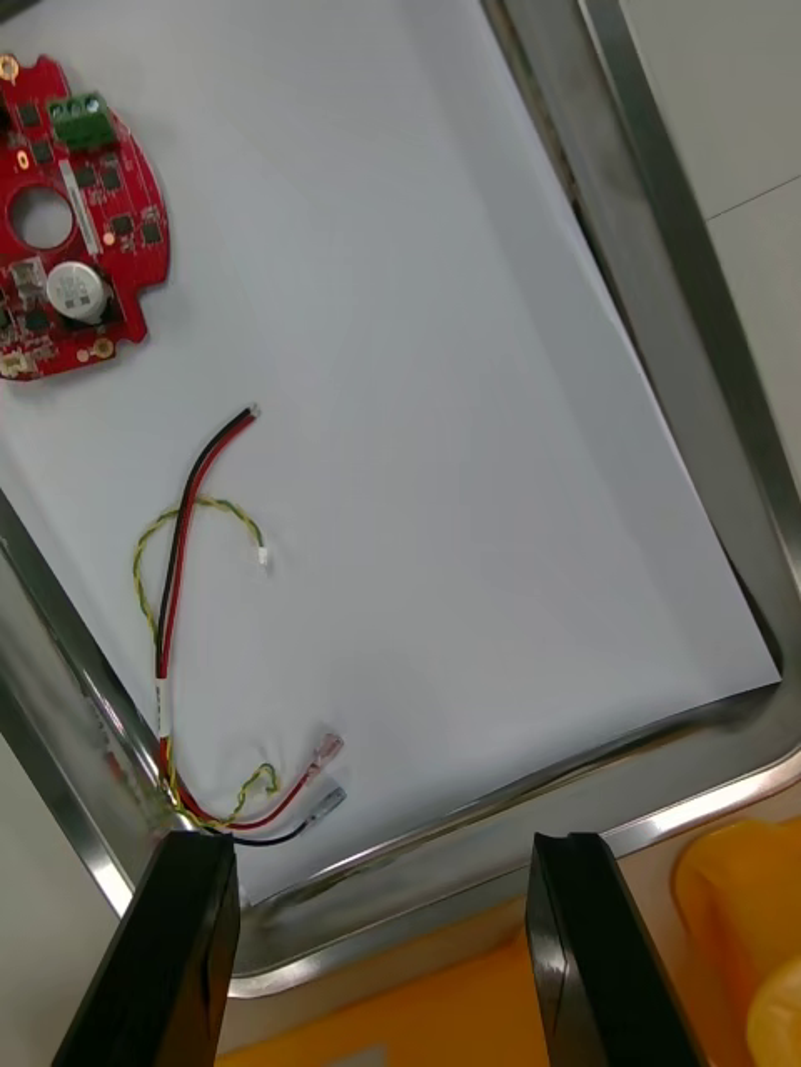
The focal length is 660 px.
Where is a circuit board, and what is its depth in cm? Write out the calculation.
Pixel: (84, 297)
Opposite edges: (84, 94), (84, 365)
Size in pixels = 365 − 94 = 271 px
Actual size ≈ 7.6 cm
Depth = focal length × actual size ÷ size in pixels = 660 × 7.6 ÷ 271 = 18.5 cm
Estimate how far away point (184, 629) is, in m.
0.233
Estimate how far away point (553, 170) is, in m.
0.203
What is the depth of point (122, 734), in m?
0.238
